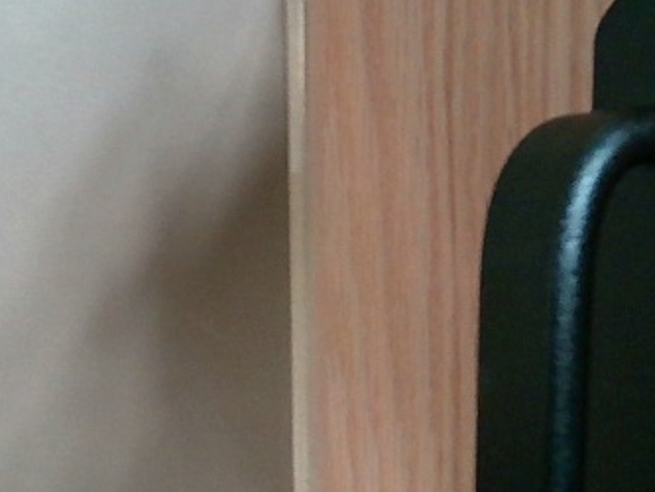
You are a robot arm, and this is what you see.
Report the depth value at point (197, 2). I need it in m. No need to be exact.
0.34
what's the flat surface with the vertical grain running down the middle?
it looks like a wood or wood-look panel.
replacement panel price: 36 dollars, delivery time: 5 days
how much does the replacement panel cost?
36 dollars
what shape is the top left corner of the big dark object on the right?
it's rounded, curving smoothly from the side into the top.
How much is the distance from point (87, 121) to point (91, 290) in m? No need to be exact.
0.07
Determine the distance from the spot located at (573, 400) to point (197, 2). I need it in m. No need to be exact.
0.28
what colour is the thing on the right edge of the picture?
mostly black
